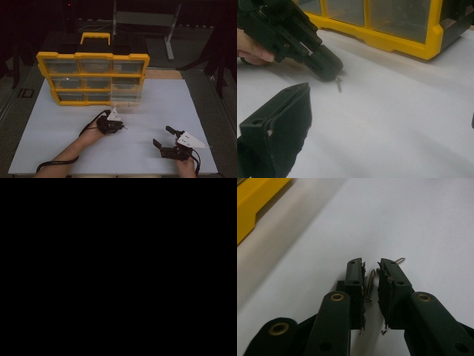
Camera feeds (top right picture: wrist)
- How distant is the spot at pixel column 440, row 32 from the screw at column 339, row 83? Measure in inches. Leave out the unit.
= 5.9
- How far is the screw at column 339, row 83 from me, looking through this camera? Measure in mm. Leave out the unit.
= 259
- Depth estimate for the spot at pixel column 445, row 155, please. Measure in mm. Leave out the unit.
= 159
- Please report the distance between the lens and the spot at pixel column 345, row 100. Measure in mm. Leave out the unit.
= 230
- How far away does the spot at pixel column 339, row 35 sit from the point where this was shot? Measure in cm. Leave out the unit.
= 40.0
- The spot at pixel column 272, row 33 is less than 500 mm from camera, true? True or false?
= true
